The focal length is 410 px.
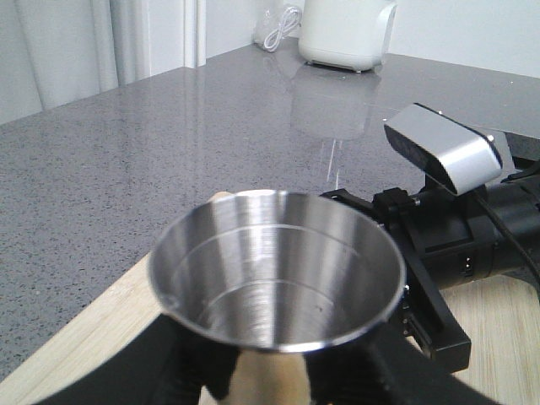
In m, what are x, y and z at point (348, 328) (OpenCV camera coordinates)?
(0.021, 0.038, 0.111)

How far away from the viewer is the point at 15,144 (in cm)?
48.9

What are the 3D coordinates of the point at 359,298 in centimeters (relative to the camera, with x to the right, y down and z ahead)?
(2.3, 2.9, 10.7)

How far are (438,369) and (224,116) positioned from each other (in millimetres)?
599

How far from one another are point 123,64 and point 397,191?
0.62m

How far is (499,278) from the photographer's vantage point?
1.089 ft

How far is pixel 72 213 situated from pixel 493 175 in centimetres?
33.8

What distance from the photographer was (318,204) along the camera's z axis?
113 millimetres

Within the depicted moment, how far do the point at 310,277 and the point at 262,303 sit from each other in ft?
0.06

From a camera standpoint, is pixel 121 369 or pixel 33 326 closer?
pixel 121 369

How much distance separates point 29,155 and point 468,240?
17.66 inches

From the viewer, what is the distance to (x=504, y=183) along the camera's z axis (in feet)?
0.91

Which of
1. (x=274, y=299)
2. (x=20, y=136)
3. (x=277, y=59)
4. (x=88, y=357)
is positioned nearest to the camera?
(x=274, y=299)

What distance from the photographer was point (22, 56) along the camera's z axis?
1.773ft

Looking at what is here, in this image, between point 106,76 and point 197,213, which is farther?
point 106,76

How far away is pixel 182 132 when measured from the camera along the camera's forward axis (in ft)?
1.87

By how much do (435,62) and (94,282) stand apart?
1.18 m

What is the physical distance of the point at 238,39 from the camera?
3.590 feet

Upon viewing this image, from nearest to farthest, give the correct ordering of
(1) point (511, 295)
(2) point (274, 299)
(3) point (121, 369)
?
(3) point (121, 369) → (2) point (274, 299) → (1) point (511, 295)

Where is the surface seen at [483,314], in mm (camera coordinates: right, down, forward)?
(149, 90, 293)

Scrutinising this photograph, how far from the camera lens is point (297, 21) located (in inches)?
48.59

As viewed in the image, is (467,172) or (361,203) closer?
(467,172)

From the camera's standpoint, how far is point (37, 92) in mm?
581
